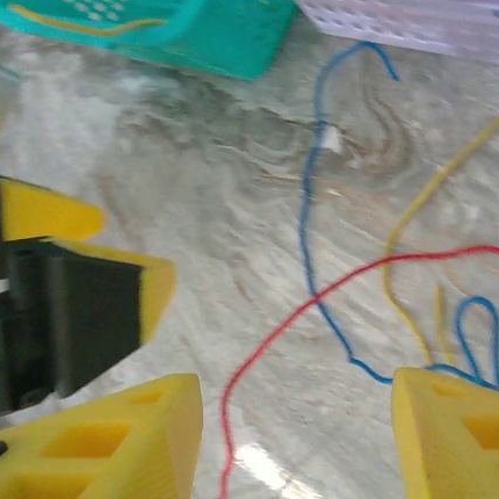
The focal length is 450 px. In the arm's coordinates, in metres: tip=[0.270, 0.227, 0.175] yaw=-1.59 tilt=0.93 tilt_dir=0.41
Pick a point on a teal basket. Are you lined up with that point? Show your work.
Teal basket: at (165, 2)
Going straight down, the gripper lands at: (453, 393)
Gap right in the image ≈ -0.209 m
Gap up in the image ≈ 0.347 m
Image right, in the arm's axes = (cos(yaw), sin(yaw)) = (cos(-1.59), sin(-1.59)) = (-0.019, -1.000)
Image up, in the arm's axes = (-sin(yaw), cos(yaw)) = (1.000, -0.019)
Move = gap right · image right + gap up · image up = -0.209 · (-0.019, -1.000) + 0.347 · (1.000, -0.019) = (0.351, 0.202) m
Goal = tip + move = (0.270, 0.227) + (0.351, 0.202) = (0.621, 0.429) m
Length of the move = √(0.351² + 0.202²) = 0.405 m
Lined up (within 0.02 m)? 0.405 ≥ 0.02, so no
